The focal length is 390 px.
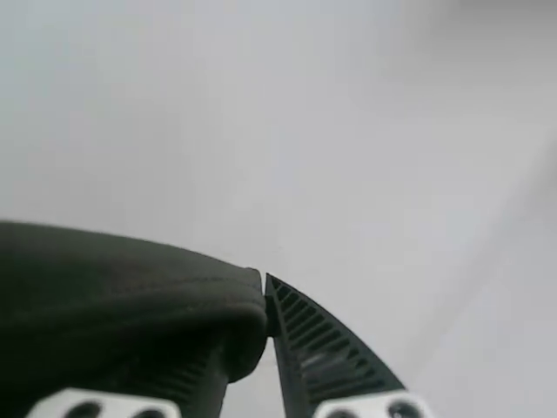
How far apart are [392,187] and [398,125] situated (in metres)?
0.077

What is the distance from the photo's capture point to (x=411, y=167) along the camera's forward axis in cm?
49.5

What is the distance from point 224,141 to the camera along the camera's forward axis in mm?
434

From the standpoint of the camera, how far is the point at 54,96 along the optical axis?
1.231ft

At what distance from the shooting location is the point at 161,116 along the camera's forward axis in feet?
1.350

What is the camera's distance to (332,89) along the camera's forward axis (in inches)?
18.37

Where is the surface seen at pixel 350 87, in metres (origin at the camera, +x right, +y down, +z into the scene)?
(0.076, -0.147, 0.472)

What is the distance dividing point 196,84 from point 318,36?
15.6 cm

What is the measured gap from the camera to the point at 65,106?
38.1 cm

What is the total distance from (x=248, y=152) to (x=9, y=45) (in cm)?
24.1

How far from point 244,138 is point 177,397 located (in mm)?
381

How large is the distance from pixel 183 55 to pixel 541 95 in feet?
1.539

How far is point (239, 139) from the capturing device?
1.442 ft

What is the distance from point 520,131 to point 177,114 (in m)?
0.440

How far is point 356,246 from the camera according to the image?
481 millimetres

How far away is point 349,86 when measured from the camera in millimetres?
472

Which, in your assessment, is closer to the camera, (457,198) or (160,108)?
(160,108)

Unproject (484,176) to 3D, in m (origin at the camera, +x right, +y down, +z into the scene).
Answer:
(0.259, -0.044, 0.517)

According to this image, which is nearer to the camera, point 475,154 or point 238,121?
point 238,121

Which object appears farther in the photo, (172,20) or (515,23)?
(515,23)

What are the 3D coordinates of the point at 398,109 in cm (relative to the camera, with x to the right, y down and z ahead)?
(13.8, -12.5, 48.9)
